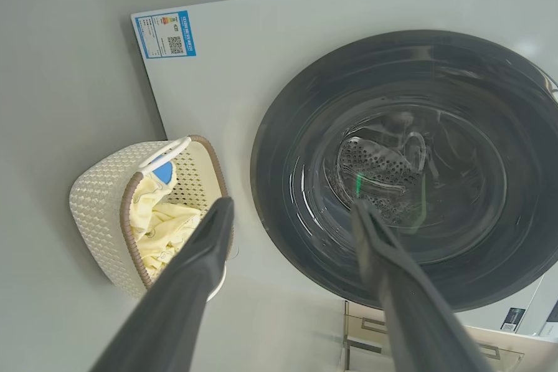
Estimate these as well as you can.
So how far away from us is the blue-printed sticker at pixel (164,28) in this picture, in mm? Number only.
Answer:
474
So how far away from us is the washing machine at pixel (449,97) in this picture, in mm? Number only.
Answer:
396
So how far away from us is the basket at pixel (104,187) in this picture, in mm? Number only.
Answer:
401
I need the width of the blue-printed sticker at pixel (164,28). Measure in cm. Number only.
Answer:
6.4
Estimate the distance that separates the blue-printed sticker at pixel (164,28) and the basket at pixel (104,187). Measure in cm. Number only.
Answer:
25.6
